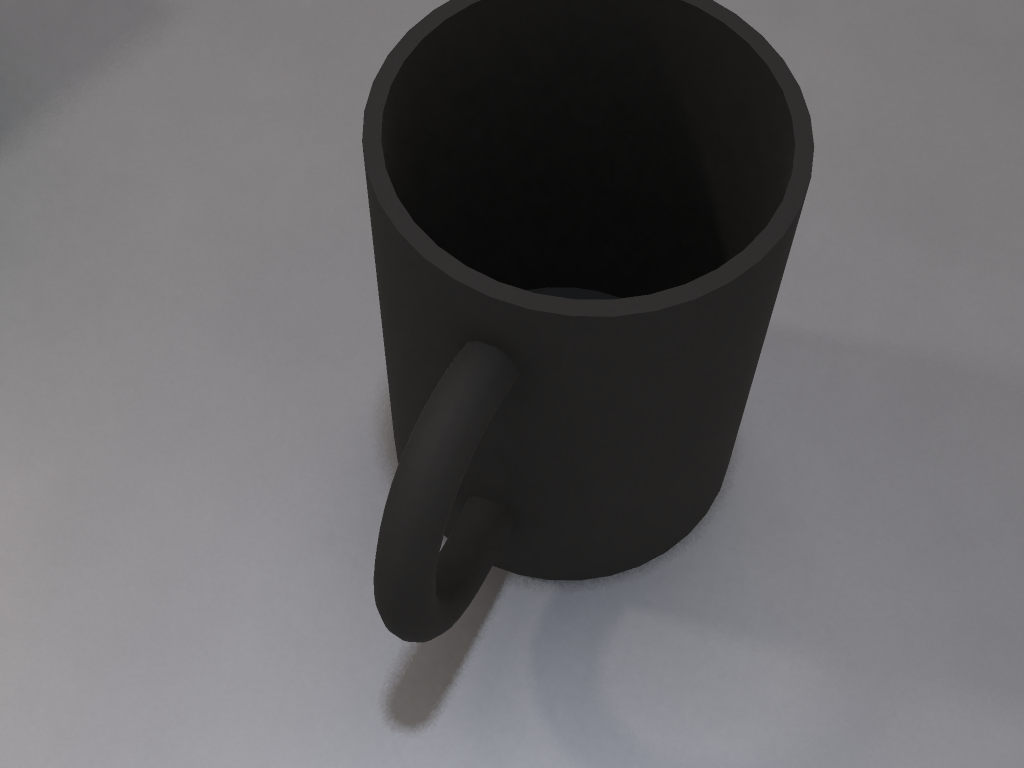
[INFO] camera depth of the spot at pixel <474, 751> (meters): 0.288
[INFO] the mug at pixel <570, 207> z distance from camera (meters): 0.314
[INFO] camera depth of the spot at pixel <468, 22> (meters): 0.260
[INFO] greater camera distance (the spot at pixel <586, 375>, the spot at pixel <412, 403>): spot at pixel <412, 403>
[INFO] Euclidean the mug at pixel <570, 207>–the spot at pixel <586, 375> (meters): 0.083
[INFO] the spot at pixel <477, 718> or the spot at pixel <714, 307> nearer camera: spot at pixel <714, 307>
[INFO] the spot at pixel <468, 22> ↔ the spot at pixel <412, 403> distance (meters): 0.068
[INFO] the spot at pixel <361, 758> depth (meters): 0.287
